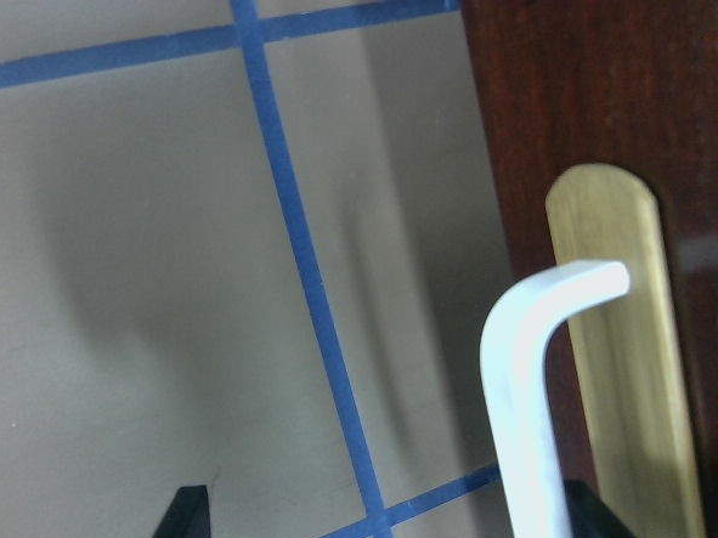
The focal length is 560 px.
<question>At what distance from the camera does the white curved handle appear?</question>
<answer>about 12.9 cm</answer>
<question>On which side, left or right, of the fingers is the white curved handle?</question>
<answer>right</answer>
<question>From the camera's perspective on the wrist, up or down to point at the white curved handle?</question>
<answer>up</answer>
